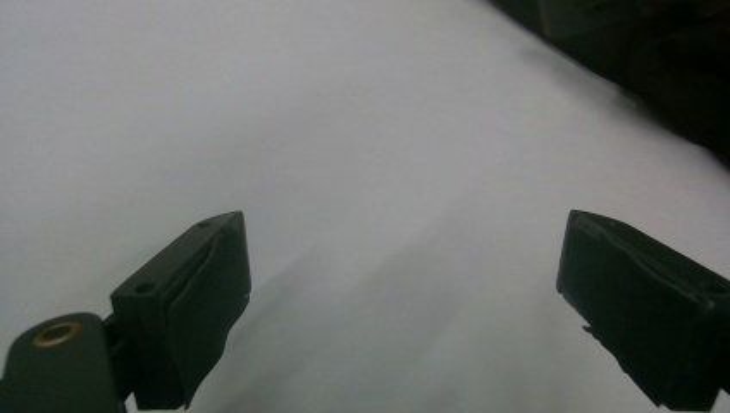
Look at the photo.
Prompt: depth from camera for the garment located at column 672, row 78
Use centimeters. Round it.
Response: I'd say 18 centimeters.

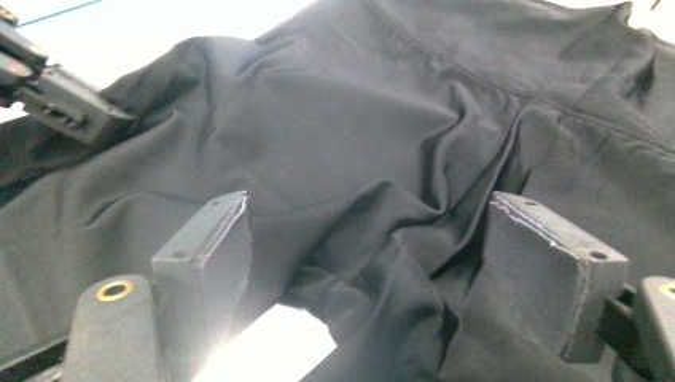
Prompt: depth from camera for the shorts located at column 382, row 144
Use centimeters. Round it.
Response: I'd say 19 centimeters.

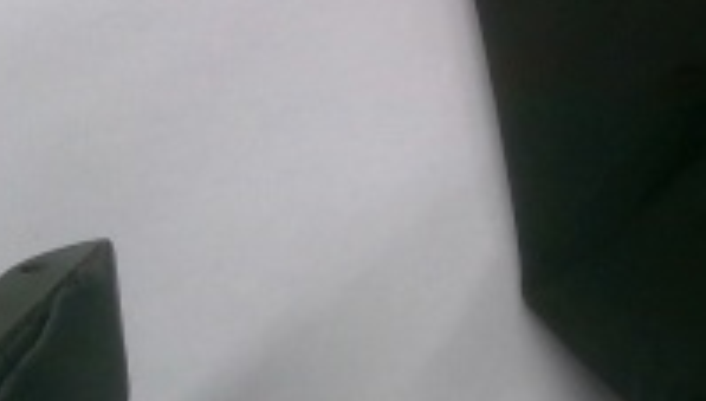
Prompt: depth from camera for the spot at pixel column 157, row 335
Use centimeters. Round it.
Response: I'd say 14 centimeters.

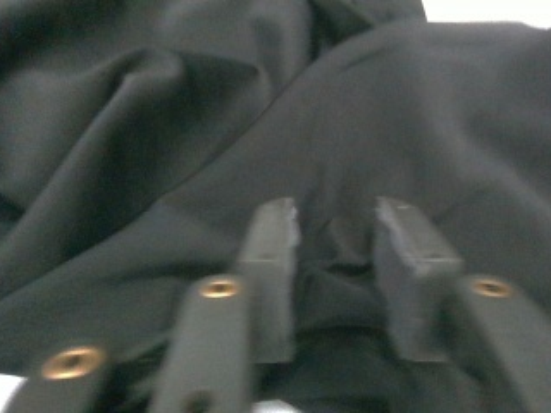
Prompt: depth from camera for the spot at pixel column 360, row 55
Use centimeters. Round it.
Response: I'd say 16 centimeters.

